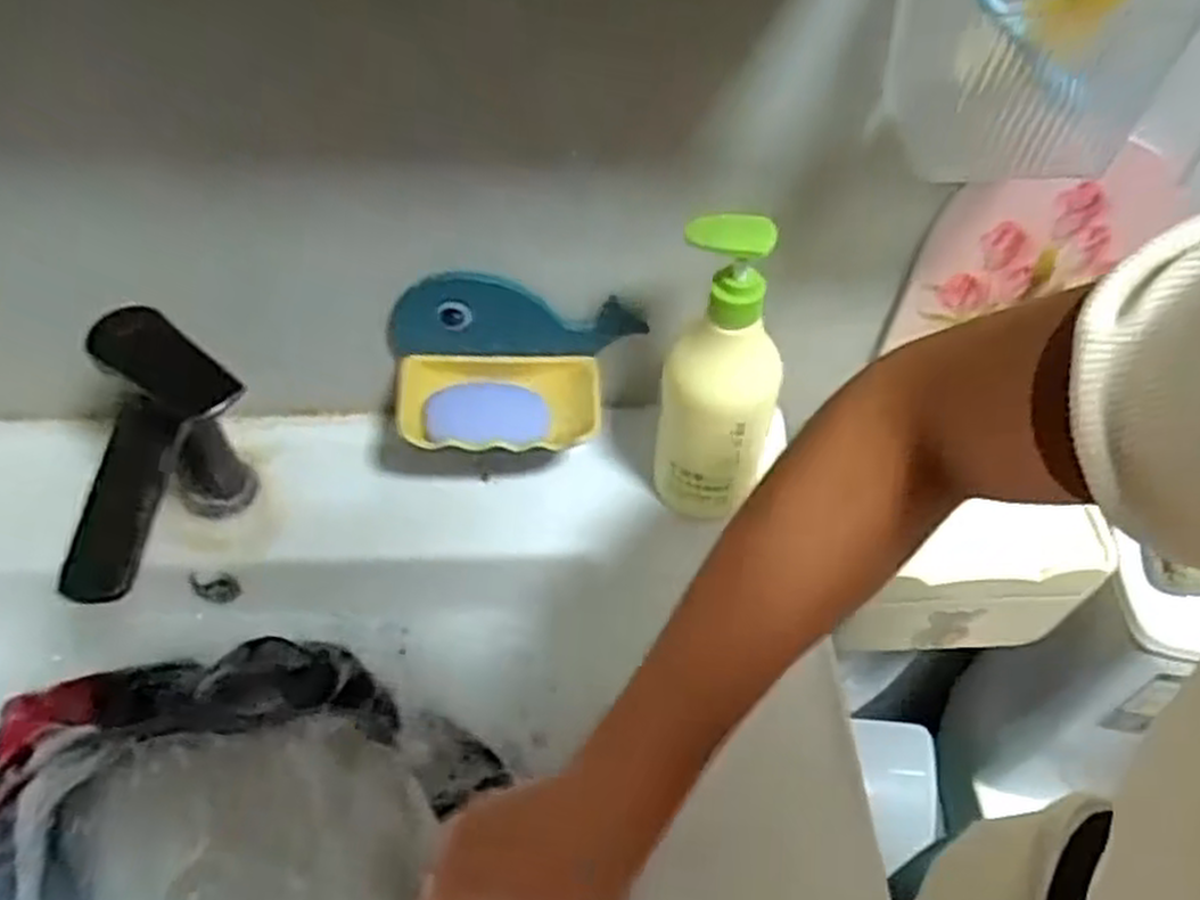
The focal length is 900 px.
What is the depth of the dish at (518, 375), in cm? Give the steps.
Edges: (387, 330), (648, 330)
Physical span: about 16.7 cm
Apparent span = 648 - 387 = 261 px
Distance from the camera = focal length * physical span / apparent span = 900 * 16.7 / 261 = 57.6 cm
